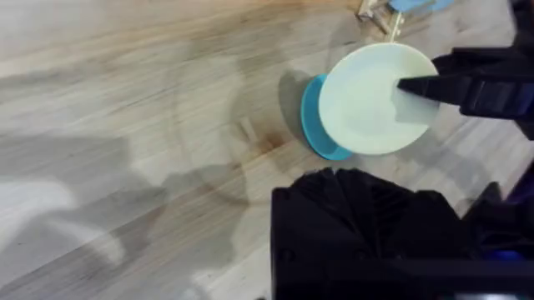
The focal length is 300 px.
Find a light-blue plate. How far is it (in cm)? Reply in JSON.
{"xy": [323, 145], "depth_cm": 38.6}
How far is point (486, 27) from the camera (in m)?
0.741
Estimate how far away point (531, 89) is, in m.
0.241
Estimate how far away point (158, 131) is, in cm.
27.9
